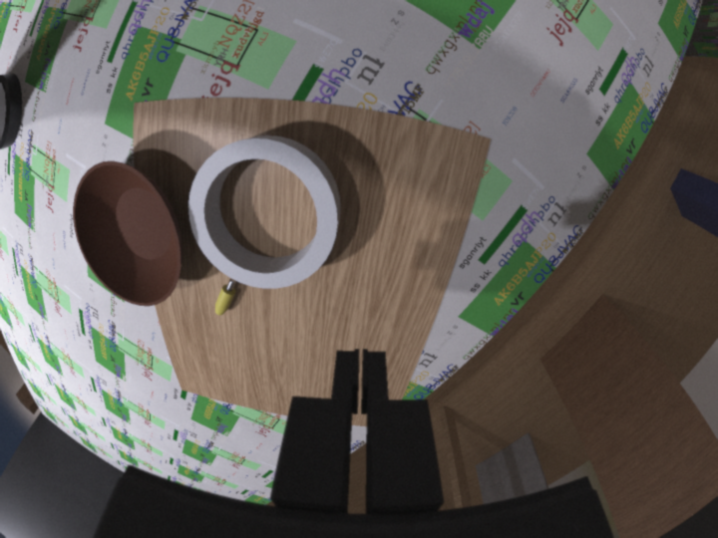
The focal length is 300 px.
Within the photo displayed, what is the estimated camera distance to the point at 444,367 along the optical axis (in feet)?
0.88

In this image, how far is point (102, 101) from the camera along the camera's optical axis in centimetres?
15.1

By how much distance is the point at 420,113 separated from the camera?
16.6cm

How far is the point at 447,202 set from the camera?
19.3 cm

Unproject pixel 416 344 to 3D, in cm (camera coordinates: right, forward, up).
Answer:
(5.0, 25.3, -6.6)

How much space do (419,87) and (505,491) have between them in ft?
9.36

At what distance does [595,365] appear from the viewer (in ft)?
3.88

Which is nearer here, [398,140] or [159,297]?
[398,140]

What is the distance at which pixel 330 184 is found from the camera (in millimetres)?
171

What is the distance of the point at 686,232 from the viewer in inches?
43.61

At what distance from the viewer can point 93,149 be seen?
0.17 meters

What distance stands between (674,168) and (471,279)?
1923mm

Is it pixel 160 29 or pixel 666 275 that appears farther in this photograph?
pixel 666 275

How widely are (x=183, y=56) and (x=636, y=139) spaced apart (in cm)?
35.1

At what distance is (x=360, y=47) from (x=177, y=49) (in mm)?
128

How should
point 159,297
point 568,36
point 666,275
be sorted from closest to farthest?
point 568,36, point 159,297, point 666,275

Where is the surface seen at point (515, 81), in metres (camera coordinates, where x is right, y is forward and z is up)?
(0.101, 0.150, 0.122)

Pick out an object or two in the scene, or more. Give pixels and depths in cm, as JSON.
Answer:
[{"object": "plug", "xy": [225, 297], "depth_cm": 22.1}, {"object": "bowl", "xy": [128, 233], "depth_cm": 20.3}]
